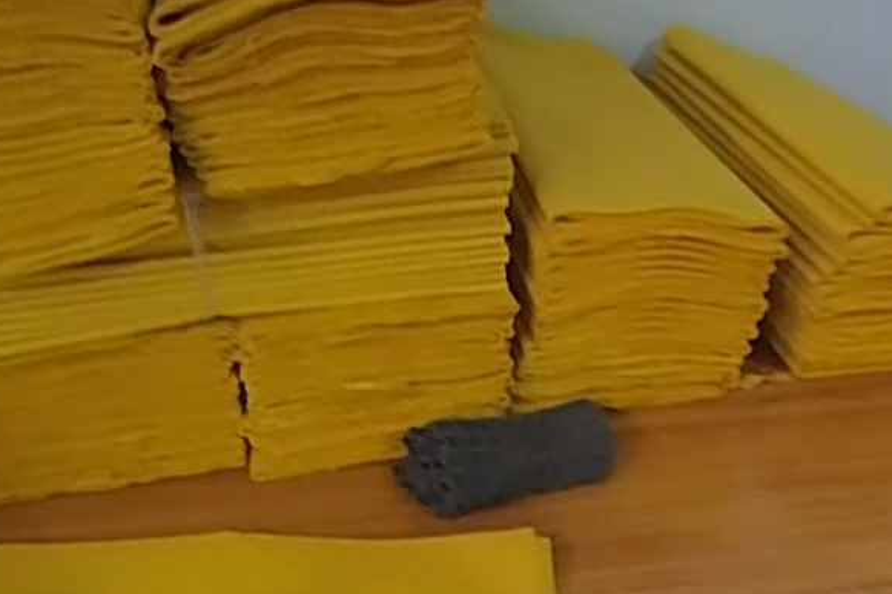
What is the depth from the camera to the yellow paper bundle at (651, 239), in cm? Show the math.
Edges: (598, 46), (598, 403)
Physical size across the view ≈ 23.6 cm
Apparent size = 403 - 46 = 357 px
Focal length ≈ 1030 px
Depth = focal length × physical size / apparent size = 1030 × 23.6 / 357 = 68.1 cm
